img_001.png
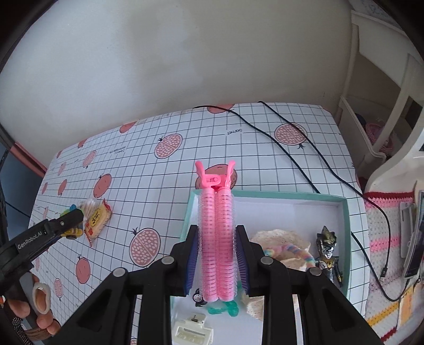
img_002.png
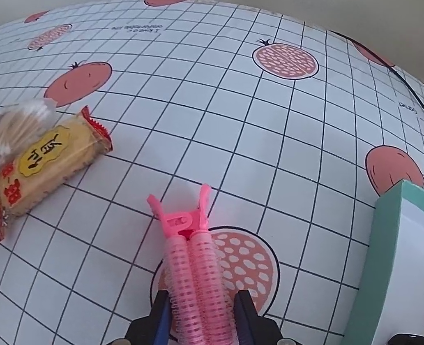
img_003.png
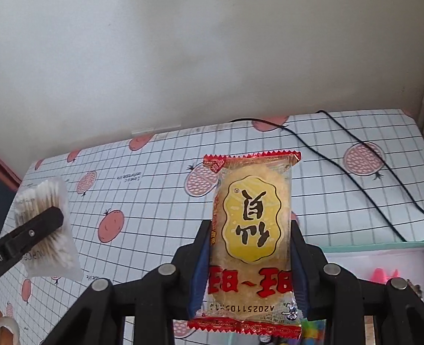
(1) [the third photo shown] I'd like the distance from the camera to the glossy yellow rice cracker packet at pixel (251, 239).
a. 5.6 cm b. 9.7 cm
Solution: b. 9.7 cm
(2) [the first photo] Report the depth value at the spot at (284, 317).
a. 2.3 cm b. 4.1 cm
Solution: b. 4.1 cm
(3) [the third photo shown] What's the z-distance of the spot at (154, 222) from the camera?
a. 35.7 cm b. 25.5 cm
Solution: a. 35.7 cm
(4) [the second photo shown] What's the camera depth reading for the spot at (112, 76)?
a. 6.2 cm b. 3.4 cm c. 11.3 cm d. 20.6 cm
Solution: d. 20.6 cm
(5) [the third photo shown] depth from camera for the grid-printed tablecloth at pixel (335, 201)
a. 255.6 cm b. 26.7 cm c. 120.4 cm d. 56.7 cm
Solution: b. 26.7 cm
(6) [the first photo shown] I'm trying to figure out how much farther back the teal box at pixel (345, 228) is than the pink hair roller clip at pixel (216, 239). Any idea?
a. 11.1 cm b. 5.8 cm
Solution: b. 5.8 cm
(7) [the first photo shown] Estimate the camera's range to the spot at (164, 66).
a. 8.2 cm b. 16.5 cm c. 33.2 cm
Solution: c. 33.2 cm
